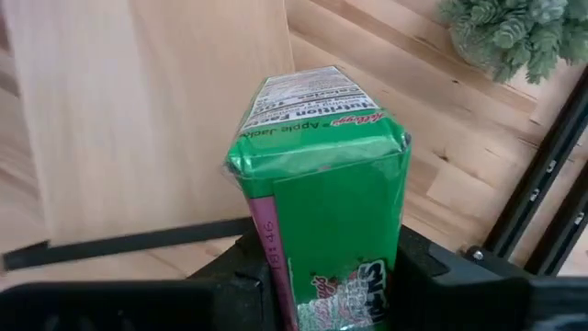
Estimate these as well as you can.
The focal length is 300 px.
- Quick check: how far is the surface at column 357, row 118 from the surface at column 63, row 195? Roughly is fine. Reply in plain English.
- Around 0.23 meters.
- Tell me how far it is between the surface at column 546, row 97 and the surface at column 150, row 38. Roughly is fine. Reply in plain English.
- approx 0.41 meters
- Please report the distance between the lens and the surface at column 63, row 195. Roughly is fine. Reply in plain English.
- Roughly 0.21 meters.
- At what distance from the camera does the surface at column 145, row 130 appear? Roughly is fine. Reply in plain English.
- Close to 0.21 meters.
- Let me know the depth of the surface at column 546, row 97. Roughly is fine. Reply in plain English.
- 0.34 meters from the camera.
